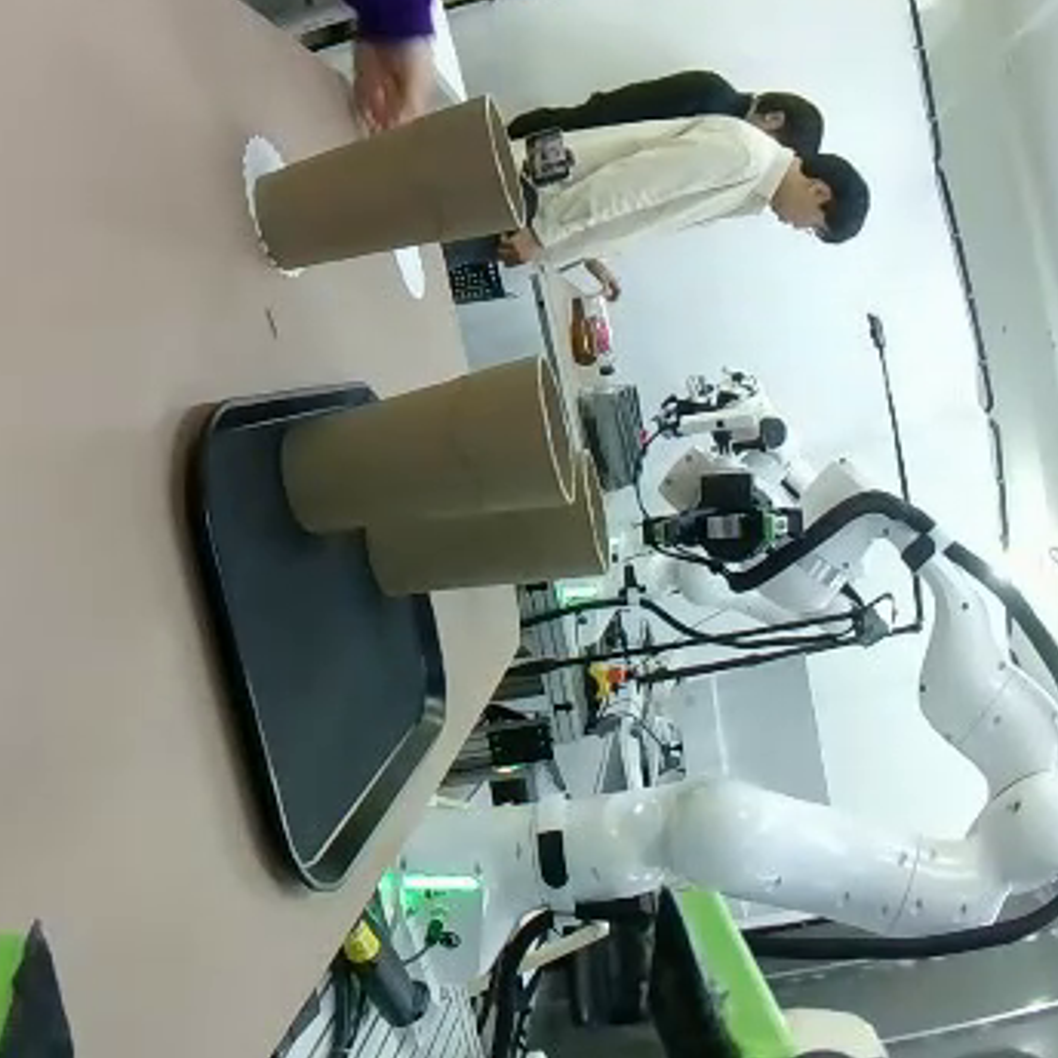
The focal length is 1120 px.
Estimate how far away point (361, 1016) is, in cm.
93.1
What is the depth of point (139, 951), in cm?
40.8
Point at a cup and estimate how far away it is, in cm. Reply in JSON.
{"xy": [432, 176], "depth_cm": 63.4}
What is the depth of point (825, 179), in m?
2.46
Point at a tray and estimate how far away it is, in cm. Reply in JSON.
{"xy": [336, 678], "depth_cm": 66.2}
